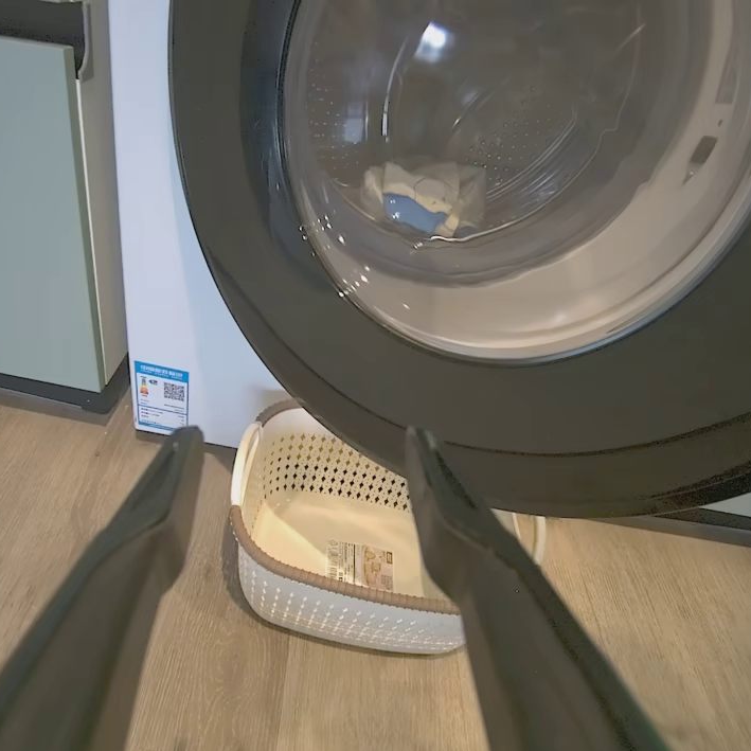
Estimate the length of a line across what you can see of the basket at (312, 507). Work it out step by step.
Real size: about 25.5 cm
Edges: (272, 407), (369, 647)
Apparent size = sqrt((369 - 272)^2 + (647 - 407)^2) = 259 px
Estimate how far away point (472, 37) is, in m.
0.375
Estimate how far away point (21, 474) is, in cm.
63.6
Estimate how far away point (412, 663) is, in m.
0.516
